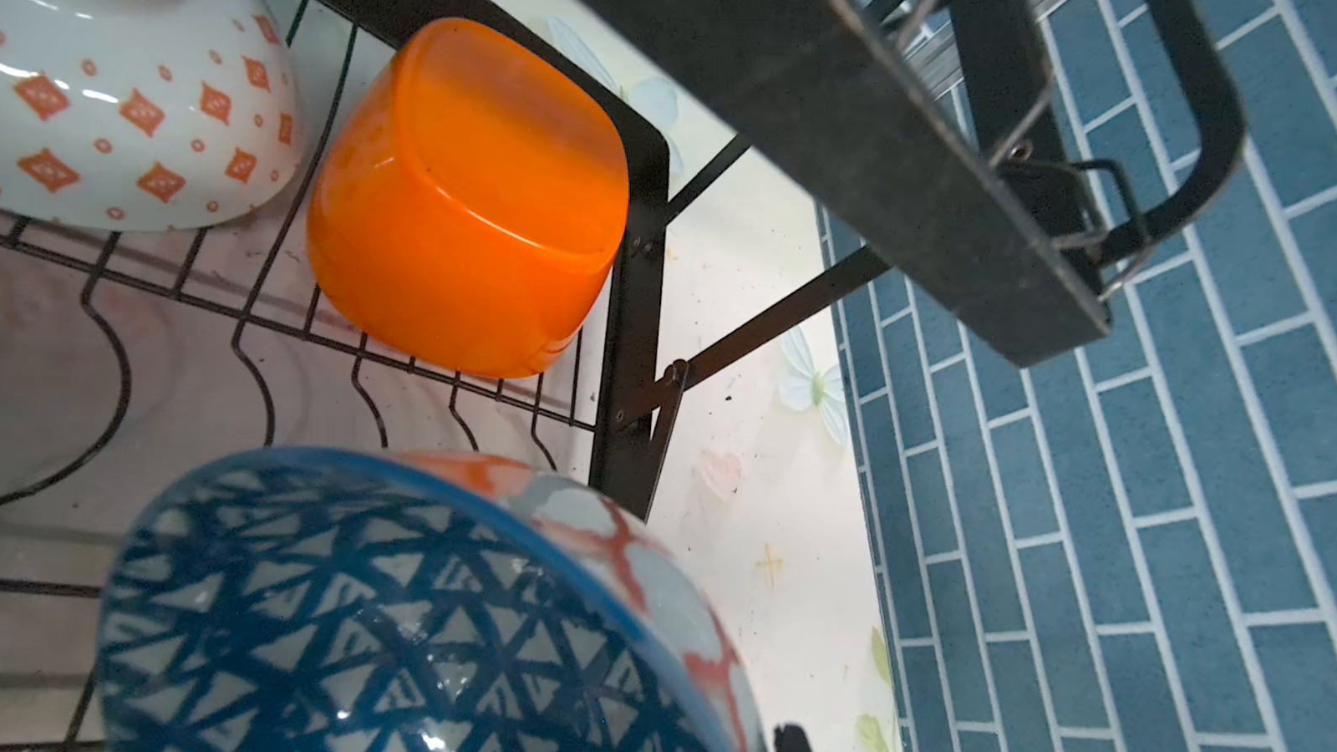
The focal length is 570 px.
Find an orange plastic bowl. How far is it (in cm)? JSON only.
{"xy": [472, 191], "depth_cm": 18.8}
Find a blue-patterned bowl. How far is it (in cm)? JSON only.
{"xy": [428, 686], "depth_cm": 12.8}
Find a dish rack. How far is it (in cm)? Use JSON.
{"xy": [951, 209], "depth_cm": 8.8}
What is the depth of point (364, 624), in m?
0.12
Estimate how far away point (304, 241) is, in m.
0.24
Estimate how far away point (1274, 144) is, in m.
0.35
